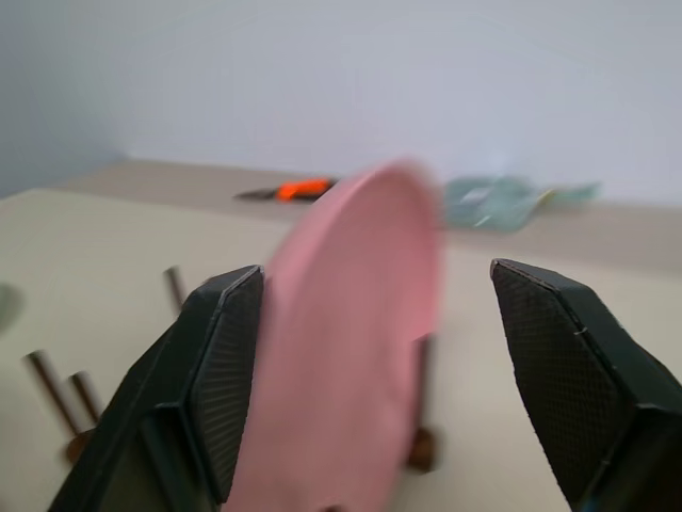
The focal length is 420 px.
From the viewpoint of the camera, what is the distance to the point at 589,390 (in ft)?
0.209

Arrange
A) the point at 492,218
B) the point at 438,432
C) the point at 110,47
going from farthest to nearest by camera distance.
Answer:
the point at 110,47 → the point at 492,218 → the point at 438,432

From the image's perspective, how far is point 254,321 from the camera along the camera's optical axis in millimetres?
88

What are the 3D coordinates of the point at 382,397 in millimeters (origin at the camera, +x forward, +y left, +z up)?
(201, -22, -68)

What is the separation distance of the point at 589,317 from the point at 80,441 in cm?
26.7

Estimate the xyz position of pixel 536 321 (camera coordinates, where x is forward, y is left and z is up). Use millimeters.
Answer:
(79, -38, -12)

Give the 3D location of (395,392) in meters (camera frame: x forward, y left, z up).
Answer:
(0.215, -0.031, -0.070)

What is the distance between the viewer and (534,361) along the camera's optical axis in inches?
3.16

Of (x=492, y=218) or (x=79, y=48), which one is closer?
(x=492, y=218)

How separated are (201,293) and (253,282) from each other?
14 millimetres

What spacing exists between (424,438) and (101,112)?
2.949 feet

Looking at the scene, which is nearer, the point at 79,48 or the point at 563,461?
the point at 563,461

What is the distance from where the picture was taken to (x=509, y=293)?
0.092m

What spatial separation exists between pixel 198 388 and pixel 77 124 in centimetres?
101.3

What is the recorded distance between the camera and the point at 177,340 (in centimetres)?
6.6

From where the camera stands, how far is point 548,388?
75 millimetres

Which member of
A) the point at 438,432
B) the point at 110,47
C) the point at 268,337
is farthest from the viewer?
the point at 110,47

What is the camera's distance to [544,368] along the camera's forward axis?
0.250ft

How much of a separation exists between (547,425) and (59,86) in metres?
1.052

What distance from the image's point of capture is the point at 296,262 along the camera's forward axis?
4.00 inches

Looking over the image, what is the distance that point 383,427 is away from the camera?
0.204 meters

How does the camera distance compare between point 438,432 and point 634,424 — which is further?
point 438,432

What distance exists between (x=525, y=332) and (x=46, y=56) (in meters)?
1.052
